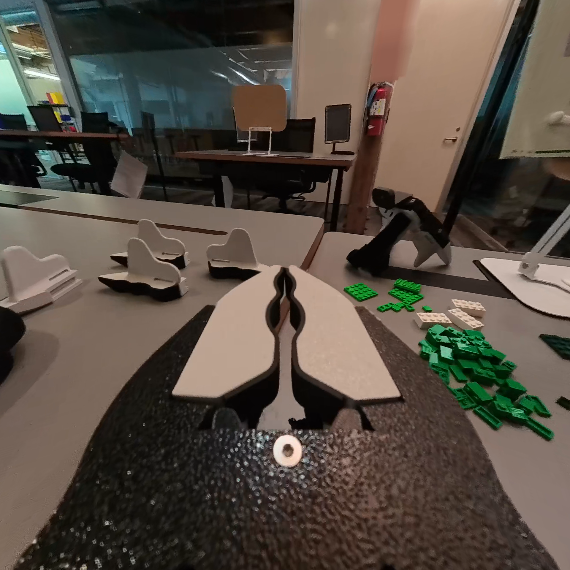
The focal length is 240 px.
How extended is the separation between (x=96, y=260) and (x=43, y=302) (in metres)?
0.107

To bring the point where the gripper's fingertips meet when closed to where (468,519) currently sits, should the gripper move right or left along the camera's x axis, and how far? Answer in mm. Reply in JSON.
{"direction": "right", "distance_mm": 31}

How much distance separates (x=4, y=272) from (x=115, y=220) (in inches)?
12.10

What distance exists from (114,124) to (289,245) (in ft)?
10.976

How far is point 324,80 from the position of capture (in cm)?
301.7

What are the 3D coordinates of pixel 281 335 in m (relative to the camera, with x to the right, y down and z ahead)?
(-0.003, 0.053, 0.250)

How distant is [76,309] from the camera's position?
230mm

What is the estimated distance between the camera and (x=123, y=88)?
380.5 centimetres

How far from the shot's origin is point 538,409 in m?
0.184

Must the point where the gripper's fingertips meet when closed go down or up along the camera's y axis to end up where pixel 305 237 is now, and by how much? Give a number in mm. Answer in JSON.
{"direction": "up", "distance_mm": 74}

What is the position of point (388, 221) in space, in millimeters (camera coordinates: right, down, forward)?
(173, -107, 401)

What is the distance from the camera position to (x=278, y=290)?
0.358 ft

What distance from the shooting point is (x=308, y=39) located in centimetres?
287.3

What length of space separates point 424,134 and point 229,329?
3.934m

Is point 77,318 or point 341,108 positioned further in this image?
point 341,108

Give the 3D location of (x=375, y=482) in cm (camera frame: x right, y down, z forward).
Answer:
(1.7, 3.7, 4.5)

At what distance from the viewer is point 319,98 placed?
3118mm

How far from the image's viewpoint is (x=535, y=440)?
6.63 inches

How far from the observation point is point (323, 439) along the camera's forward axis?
0.169 ft

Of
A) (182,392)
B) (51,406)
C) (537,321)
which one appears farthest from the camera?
(537,321)

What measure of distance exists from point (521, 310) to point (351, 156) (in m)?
1.747

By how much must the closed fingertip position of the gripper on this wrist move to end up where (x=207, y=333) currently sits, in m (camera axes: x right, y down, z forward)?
(-0.027, 0.026, -0.061)

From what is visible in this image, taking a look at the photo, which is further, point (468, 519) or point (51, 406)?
point (51, 406)

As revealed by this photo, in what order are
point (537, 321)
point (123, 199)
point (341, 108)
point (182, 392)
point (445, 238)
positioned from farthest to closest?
1. point (341, 108)
2. point (123, 199)
3. point (445, 238)
4. point (537, 321)
5. point (182, 392)

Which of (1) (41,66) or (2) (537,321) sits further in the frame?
(1) (41,66)

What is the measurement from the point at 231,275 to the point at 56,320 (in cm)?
16.5

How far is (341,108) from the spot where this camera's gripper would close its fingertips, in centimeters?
285.8
